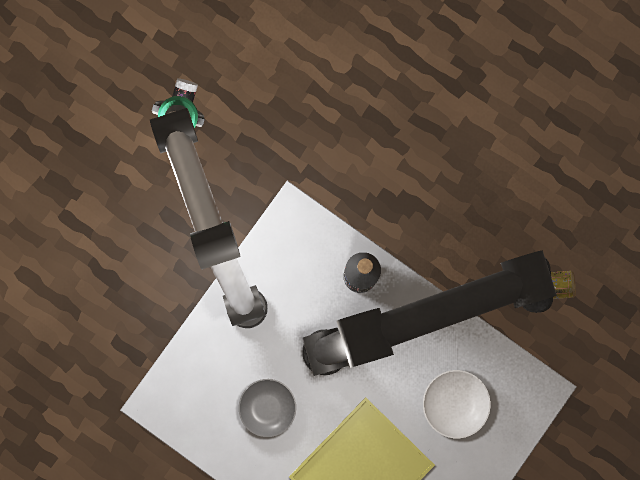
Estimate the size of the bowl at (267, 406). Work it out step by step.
Actual size ≈ 12.6 cm
Edge pixels: (267, 379), (267, 436)
Apparent size = 436 − 379 = 57 px
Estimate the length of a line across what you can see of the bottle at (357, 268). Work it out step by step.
Actual size ≈ 7.3 cm
Edge pixels: (347, 261), (375, 282)
Apparent size = √((375 − 347)² + (282 − 261)²) = 35 px
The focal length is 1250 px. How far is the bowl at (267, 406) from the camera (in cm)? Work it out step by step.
Distance = focal length × actual size ÷ apparent size = 1250 × 12.6 ÷ 57 = 276.3 cm
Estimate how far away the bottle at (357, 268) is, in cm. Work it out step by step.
Distance = focal length × actual size ÷ apparent size = 1250 × 7.3 ÷ 35 = 260.7 cm
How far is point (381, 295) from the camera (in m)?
2.829
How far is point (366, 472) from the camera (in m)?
2.787
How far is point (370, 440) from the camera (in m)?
2.794
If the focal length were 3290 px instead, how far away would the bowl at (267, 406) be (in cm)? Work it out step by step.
Distance = focal length × actual size ÷ apparent size = 3290 × 12.6 ÷ 57 = 727.3 cm
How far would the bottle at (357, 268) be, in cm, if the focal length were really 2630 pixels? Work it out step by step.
Distance = focal length × actual size ÷ apparent size = 2630 × 7.3 ÷ 35 = 548.5 cm
